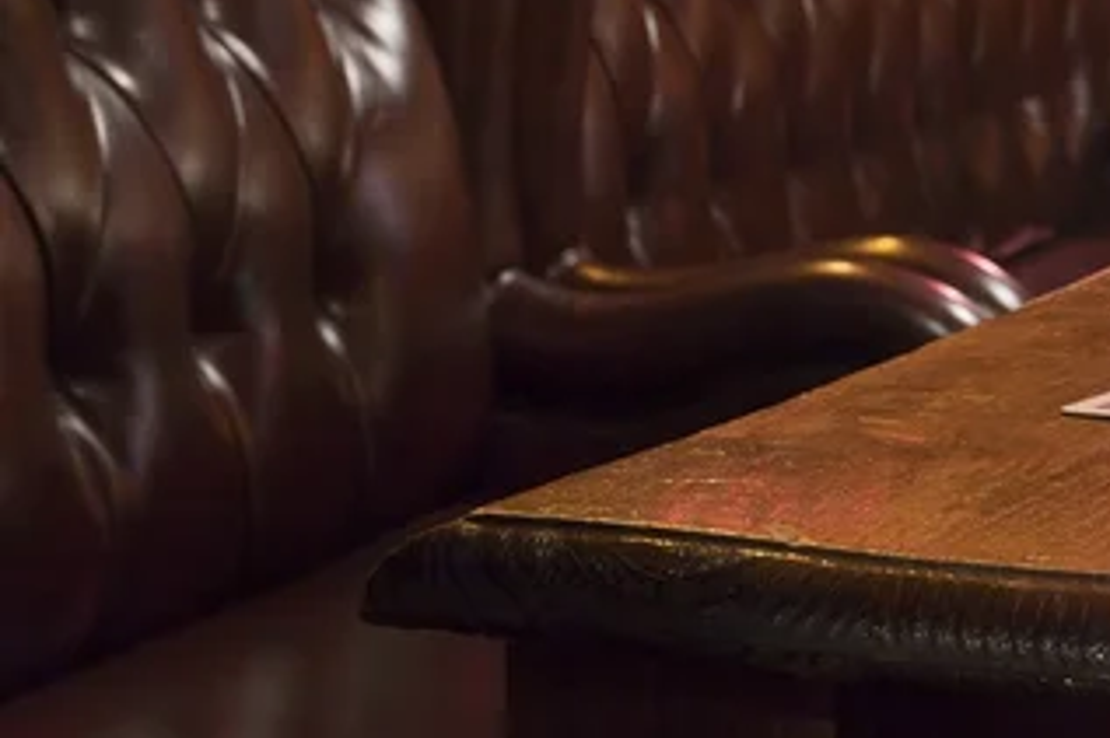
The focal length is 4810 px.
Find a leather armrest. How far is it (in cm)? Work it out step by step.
Position in the image: (716, 320)
Edge pixels: (498, 341), (982, 306)
Size in the image = sqrt((982 - 498)^2 + (341 - 306)^2) = 485 px
Actual size ≈ 33.0 cm
Depth = focal length * actual size / size in the image = 4810 * 33.0 / 485 = 327.3 cm
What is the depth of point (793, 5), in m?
3.873
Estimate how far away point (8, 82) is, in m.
2.894
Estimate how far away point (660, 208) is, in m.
3.657
